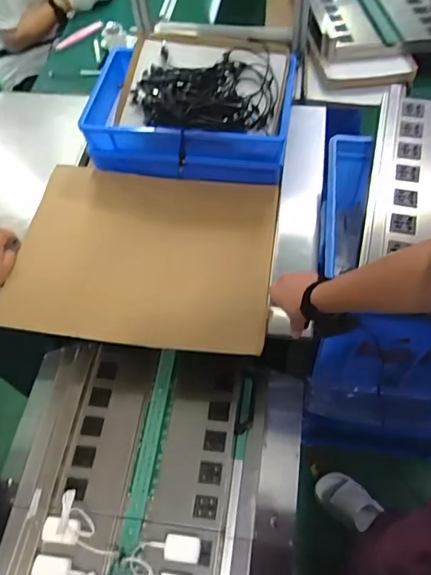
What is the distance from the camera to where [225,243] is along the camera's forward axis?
1.021 m

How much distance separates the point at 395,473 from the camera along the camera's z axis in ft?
5.047

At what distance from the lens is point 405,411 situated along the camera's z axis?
1.062m

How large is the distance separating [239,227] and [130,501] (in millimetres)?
598

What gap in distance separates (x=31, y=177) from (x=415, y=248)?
3.101ft

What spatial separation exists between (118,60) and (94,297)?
539 mm

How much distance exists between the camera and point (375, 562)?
0.785 m

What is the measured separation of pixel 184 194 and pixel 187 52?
0.304 meters

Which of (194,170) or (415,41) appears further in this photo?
(415,41)

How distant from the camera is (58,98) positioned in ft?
3.836

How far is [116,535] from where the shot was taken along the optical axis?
829 millimetres

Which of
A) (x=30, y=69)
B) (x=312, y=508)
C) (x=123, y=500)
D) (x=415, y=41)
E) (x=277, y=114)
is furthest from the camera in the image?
(x=30, y=69)

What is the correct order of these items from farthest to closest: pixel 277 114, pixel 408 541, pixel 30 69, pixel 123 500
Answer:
pixel 30 69 > pixel 277 114 > pixel 123 500 > pixel 408 541

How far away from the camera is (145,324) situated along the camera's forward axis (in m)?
0.888

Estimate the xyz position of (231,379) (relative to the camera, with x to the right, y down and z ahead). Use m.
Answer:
(0.033, 0.195, 0.983)

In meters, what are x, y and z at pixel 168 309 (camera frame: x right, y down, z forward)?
(-0.091, 0.043, 0.922)

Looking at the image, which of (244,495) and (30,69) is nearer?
(244,495)

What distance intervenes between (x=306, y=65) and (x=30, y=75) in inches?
38.79

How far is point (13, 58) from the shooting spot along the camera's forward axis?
1.631 m

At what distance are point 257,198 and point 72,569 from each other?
808 millimetres

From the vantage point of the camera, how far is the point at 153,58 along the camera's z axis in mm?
1069

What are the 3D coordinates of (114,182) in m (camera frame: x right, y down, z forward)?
(-0.227, -0.237, 1.071)
